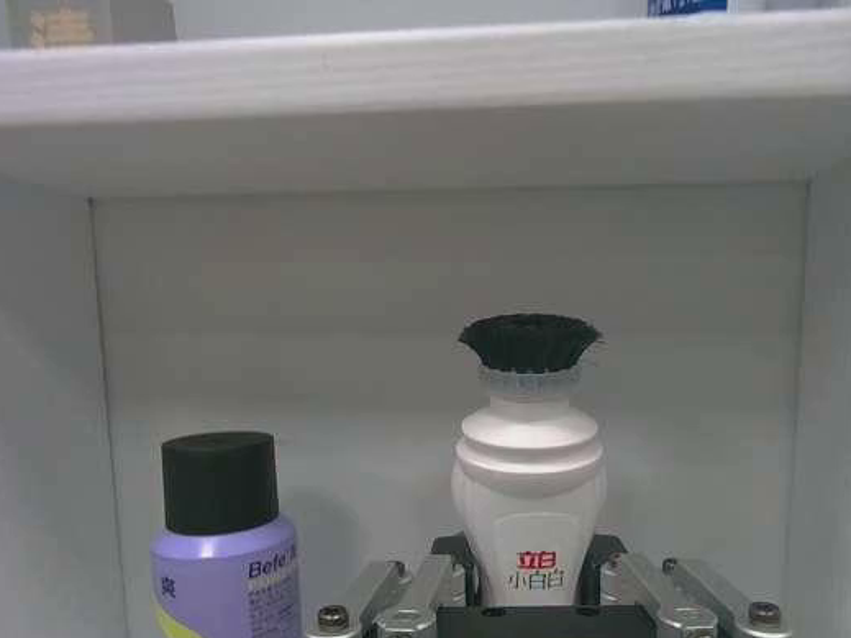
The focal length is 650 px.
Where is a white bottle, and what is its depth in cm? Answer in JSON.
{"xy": [528, 468], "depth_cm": 17.3}
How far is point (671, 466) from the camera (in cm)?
24.1
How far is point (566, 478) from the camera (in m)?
0.174
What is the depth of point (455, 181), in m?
0.216
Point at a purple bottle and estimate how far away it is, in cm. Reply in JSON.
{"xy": [225, 558], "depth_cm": 19.4}
